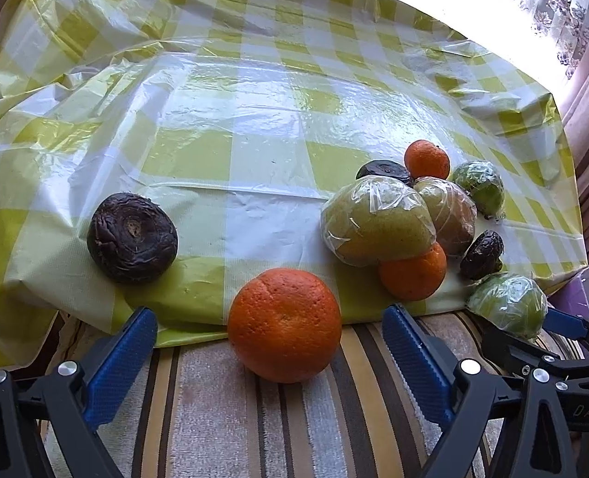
**Question:** distance camera point (412, 259)
A. 0.13m
B. 0.06m
**Answer:** A.

**Question:** What distance is there between point (412, 259) and point (326, 159)?
A. 0.21m
B. 0.06m
C. 0.11m
D. 0.41m
**Answer:** C.

**Question:** What's the z-distance of point (169, 405) from the camera?
A. 0.03m
B. 0.05m
C. 0.09m
D. 0.01m
**Answer:** C.

**Question:** Determine the distance from point (169, 405) to point (214, 122).
A. 0.33m
B. 0.11m
C. 0.07m
D. 0.19m
**Answer:** D.

**Question:** What's the z-distance of point (233, 424) from the camera?
A. 0.15m
B. 0.09m
C. 0.25m
D. 0.42m
**Answer:** B.

**Question:** depth from camera for point (214, 122)
A. 0.20m
B. 0.12m
**Answer:** A.

**Question:** Point (129, 162) or point (235, 391): which one is farther away from the camera?
A. point (235, 391)
B. point (129, 162)
**Answer:** B.

**Question:** the depth at point (326, 159)?
A. 0.45m
B. 0.21m
C. 0.10m
D. 0.97m
**Answer:** B.

